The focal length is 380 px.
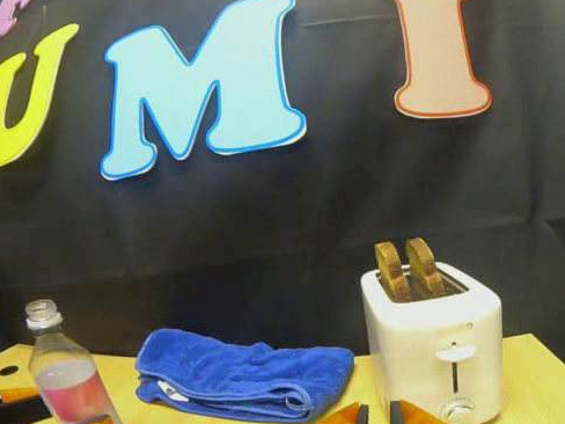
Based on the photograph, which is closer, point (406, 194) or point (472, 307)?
point (472, 307)

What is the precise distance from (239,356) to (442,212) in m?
0.41

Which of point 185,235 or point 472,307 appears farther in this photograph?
point 185,235

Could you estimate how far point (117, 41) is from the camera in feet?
1.91

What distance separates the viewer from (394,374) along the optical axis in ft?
1.03

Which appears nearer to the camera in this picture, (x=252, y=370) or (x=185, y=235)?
(x=252, y=370)

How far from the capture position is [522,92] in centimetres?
48.9

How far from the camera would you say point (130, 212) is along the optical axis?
1.918ft

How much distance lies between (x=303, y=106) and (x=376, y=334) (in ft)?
1.22

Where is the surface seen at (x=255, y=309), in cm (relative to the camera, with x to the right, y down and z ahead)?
(-4.8, 17.5, 57.5)

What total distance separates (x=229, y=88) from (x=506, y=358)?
62.8cm

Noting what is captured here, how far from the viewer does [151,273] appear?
23.30 inches

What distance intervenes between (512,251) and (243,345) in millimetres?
483

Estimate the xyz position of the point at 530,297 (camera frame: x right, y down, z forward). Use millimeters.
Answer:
(406, 156, 494)

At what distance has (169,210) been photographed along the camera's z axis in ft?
1.88

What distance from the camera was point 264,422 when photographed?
0.40 m

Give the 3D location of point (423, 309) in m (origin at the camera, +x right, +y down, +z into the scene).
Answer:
(0.130, 0.104, 0.316)

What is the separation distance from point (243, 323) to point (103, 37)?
0.66 metres

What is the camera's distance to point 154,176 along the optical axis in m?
0.57

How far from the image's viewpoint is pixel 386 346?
12.70 inches

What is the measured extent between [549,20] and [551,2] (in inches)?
1.95
